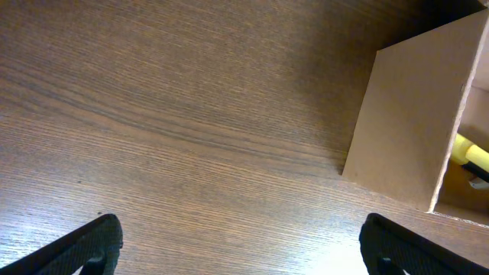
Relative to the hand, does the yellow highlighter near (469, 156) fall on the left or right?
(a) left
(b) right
b

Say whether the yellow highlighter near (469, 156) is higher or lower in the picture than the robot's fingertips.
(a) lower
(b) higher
b

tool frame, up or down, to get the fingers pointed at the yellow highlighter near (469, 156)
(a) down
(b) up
a

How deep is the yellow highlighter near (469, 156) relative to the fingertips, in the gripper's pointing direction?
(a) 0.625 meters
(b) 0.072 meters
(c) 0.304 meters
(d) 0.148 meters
d

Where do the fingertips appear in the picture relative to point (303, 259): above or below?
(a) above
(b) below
a

